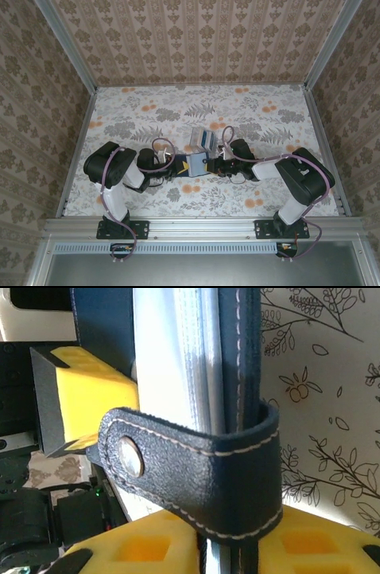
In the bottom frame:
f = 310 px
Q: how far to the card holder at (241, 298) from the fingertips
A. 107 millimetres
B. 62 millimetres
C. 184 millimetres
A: B
